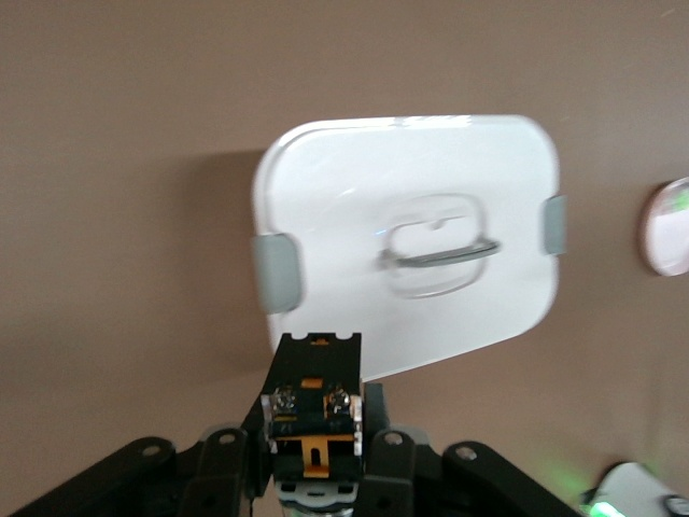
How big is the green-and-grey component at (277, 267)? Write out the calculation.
Physical size: about 6.2 cm
Opposite edges: (274, 235), (282, 311)
Apparent size = sqrt((282 - 274)^2 + (311 - 235)^2) = 76 px
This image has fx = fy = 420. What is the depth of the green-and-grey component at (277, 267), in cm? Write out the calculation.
Distance from the camera = focal length * physical size / apparent size = 420 * 6.2 / 76 = 34.3 cm
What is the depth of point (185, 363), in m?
0.470
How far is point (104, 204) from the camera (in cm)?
41.6
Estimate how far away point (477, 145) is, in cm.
40.0
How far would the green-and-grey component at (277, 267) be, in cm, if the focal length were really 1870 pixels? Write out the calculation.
Distance from the camera = focal length * physical size / apparent size = 1870 * 6.2 / 76 = 152.6 cm
